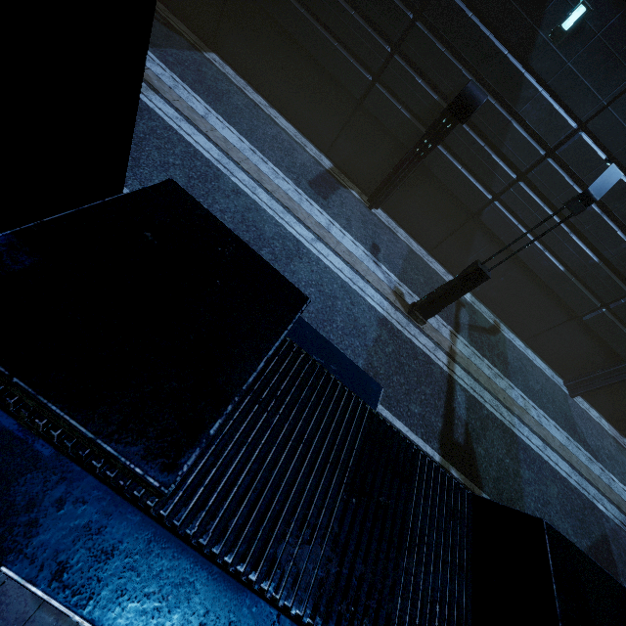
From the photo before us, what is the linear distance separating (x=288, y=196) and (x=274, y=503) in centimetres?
938

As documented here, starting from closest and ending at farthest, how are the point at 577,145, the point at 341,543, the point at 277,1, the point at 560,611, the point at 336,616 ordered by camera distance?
the point at 336,616 < the point at 341,543 < the point at 560,611 < the point at 577,145 < the point at 277,1

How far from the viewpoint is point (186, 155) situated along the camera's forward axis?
8.02m

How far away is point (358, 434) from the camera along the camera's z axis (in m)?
1.88

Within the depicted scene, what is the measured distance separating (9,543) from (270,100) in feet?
48.8

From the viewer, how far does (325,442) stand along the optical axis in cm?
173

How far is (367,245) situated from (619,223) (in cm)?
838

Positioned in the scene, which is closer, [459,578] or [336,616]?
[336,616]

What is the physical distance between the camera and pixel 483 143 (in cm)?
1062

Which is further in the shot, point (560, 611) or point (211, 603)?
point (560, 611)

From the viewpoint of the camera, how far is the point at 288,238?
28.0ft

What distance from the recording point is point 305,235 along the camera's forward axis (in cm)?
909

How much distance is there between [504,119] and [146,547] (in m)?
13.2

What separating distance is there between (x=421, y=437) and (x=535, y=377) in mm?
8636

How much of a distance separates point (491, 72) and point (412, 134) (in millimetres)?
2684

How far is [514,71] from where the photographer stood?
9.34 meters

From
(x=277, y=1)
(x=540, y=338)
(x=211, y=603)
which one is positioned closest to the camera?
(x=211, y=603)

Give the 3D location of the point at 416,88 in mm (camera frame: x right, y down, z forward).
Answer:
(3444, -7491, 10445)

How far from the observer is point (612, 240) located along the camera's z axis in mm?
10695

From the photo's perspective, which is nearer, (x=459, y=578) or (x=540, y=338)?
(x=459, y=578)

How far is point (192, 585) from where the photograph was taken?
1.19m

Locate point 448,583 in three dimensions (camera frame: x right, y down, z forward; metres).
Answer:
(0.73, 1.46, 1.69)

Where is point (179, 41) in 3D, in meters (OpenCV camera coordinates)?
(-4.77, -9.69, 11.18)
